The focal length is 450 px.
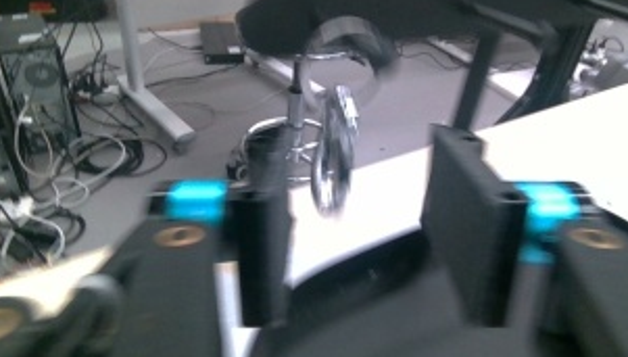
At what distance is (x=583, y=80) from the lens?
6.658 ft

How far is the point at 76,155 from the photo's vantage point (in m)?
1.334

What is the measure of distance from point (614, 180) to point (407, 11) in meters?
0.357

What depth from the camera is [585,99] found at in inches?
22.59

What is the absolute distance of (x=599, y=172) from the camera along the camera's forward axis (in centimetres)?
42.8

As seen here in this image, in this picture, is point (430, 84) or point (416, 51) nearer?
point (430, 84)

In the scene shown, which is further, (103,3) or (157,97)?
(103,3)

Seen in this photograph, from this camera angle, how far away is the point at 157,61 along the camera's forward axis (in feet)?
6.393

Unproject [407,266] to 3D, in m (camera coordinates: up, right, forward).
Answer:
(-0.058, 0.062, 0.302)

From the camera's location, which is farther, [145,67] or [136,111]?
[145,67]

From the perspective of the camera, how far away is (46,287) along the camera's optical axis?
0.284 meters

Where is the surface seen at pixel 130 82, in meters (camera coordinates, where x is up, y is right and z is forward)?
(0.331, -0.629, 1.540)

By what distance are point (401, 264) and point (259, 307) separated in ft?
0.725

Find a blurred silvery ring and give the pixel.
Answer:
(332, 155)

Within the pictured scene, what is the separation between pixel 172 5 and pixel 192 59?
1.619 feet

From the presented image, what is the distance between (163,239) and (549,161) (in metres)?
0.443

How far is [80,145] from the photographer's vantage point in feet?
4.500

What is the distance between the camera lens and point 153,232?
75mm
